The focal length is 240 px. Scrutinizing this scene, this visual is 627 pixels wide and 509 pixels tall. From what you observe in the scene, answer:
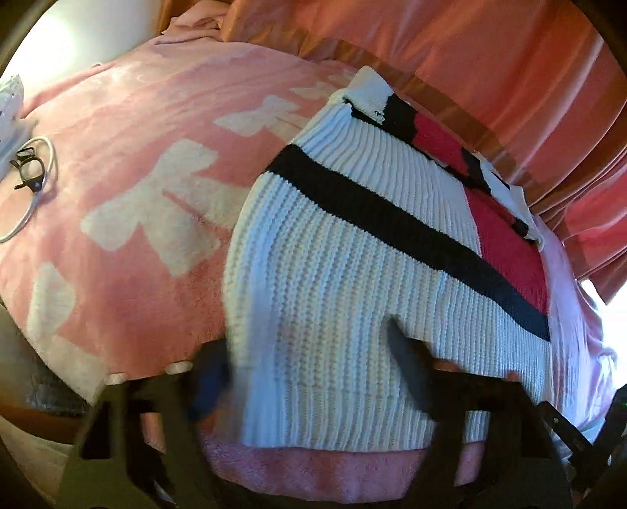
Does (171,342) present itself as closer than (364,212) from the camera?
Yes

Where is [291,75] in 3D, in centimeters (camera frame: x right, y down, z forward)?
(-3.3, -27.0, 28.9)

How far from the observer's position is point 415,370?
3.05 inches

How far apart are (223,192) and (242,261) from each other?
2.80 inches

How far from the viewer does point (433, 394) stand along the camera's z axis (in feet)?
0.200

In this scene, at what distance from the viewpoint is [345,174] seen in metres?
0.169

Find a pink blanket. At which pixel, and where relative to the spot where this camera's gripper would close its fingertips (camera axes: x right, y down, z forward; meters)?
(136, 157), offset (-0.141, -0.114, 0.014)

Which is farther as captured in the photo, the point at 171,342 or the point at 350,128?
the point at 350,128

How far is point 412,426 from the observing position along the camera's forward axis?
4.07 inches

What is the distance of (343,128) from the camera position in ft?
0.691

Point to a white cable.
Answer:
[35,195]

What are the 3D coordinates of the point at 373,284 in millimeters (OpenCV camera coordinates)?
(34, 16, 133)

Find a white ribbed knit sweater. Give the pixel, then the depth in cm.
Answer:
(352, 254), 13.6 cm

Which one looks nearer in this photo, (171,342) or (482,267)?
(171,342)

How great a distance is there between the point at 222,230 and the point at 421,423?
16.8 centimetres

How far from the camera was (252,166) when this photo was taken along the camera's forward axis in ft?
0.572

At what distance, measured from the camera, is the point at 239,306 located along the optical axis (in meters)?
0.102

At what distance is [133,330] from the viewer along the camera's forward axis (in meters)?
0.099

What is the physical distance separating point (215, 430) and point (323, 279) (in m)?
0.096

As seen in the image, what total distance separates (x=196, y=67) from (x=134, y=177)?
0.755ft
